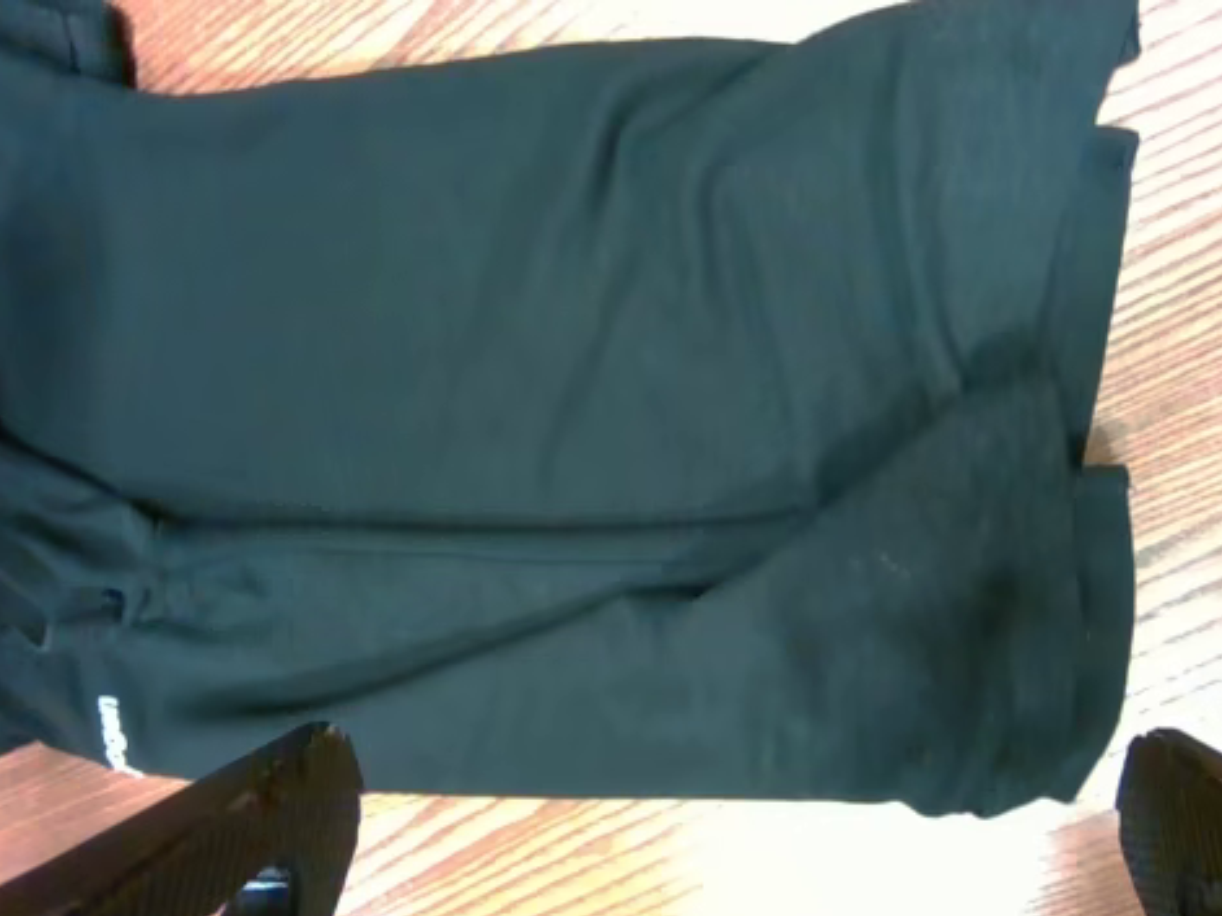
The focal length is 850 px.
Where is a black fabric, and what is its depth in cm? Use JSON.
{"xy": [504, 426], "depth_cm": 33.2}
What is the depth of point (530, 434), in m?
0.330
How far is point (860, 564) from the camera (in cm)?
30.9
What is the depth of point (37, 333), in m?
0.375
